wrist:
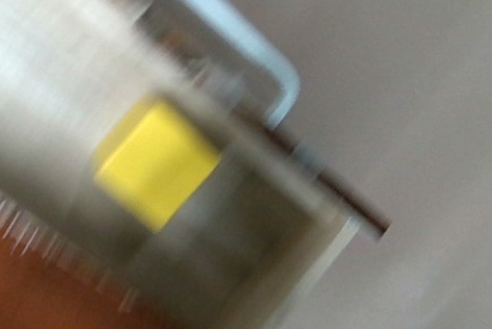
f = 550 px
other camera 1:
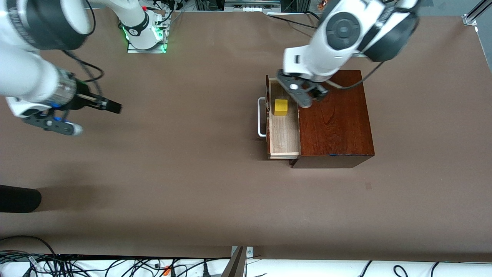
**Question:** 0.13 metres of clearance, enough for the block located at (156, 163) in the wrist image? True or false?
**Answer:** true

